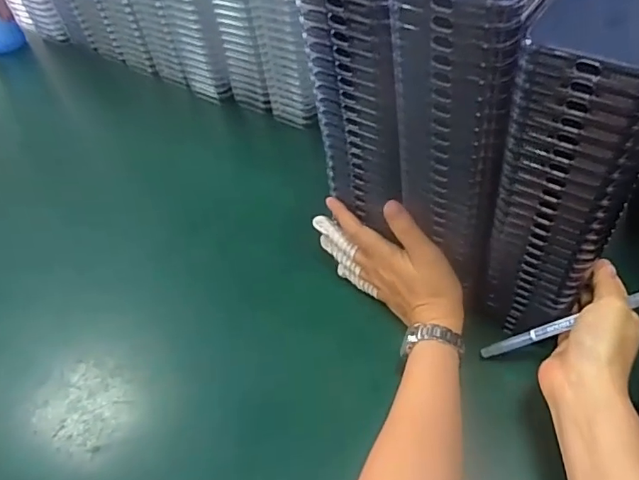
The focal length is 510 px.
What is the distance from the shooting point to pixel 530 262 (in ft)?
1.23

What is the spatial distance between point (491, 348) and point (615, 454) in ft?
0.50

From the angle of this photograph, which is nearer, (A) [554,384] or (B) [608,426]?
(B) [608,426]

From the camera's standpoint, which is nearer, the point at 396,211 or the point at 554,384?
the point at 554,384

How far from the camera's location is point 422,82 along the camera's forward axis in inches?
12.85

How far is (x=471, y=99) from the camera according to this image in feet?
1.02

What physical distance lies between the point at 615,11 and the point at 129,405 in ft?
1.57

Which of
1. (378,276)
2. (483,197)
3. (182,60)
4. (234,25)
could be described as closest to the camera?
(483,197)

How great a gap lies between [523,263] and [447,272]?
2.52 inches

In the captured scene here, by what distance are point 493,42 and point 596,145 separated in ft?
0.26

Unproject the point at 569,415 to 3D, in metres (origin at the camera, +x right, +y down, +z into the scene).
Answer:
(0.168, 0.117, 0.311)

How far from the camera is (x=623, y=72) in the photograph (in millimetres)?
241

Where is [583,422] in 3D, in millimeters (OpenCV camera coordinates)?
(172, 119, 302)

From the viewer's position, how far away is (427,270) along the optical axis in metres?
0.42

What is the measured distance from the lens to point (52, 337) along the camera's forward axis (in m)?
0.72

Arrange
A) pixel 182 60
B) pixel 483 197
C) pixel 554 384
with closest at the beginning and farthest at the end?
pixel 554 384 < pixel 483 197 < pixel 182 60

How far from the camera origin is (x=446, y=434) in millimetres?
352

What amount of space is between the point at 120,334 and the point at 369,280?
500 millimetres

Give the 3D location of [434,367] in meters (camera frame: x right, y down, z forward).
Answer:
(0.093, 0.102, 0.384)

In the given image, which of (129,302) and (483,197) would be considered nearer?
(483,197)

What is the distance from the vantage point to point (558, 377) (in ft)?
1.10

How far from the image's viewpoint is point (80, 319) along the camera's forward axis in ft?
2.54

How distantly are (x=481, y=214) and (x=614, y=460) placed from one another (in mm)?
194
